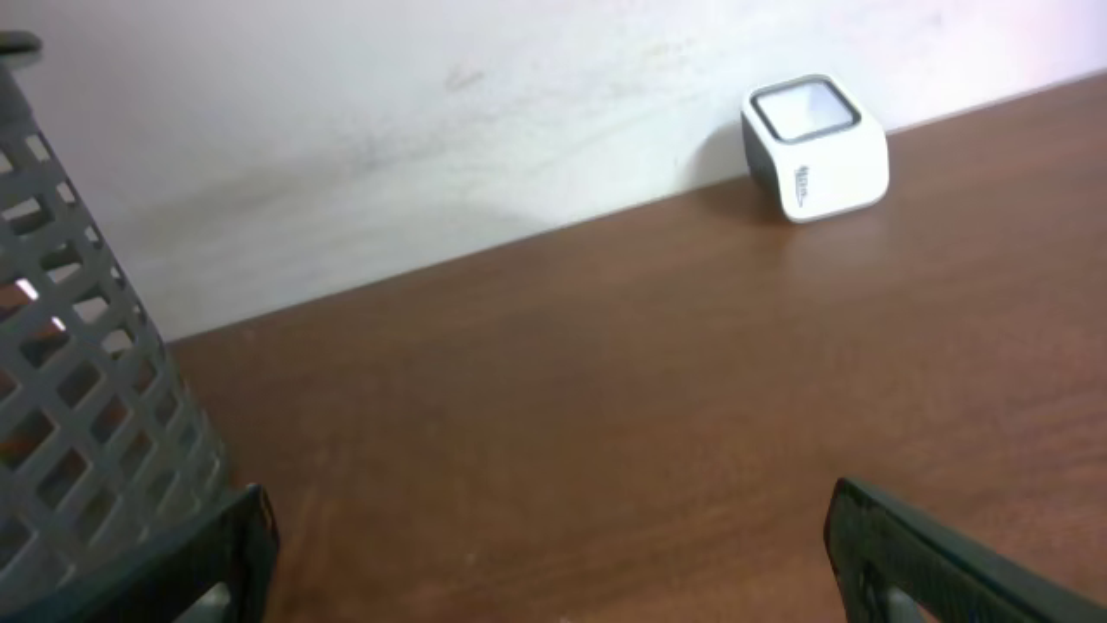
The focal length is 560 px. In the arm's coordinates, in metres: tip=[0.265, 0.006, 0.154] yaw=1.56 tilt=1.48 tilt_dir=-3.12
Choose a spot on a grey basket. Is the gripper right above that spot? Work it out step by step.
Grey basket: pixel (113, 461)
Spot straight below the gripper: below the image
Offset right in the image ≈ -0.231 m
Offset up in the image ≈ 0.121 m
Image right, in the arm's axes = (cos(yaw), sin(yaw)) = (cos(1.56), sin(1.56)) = (0.011, 1.000)
Image up, in the arm's axes = (-sin(yaw), cos(yaw)) = (-1.000, 0.011)
Move = offset right × image right + offset up × image up = -0.231 × (0.011, 1.000) + 0.121 × (-1.000, 0.011) = (-0.124, -0.230) m
New position = tip + move = (0.265, 0.006) + (-0.124, -0.230) = (0.141, -0.224) m
Distance to move = √((-0.124)² + (-0.230)²) = 0.261 m
Lined up (within 0.02 m)? 0.261 ≥ 0.02, so no
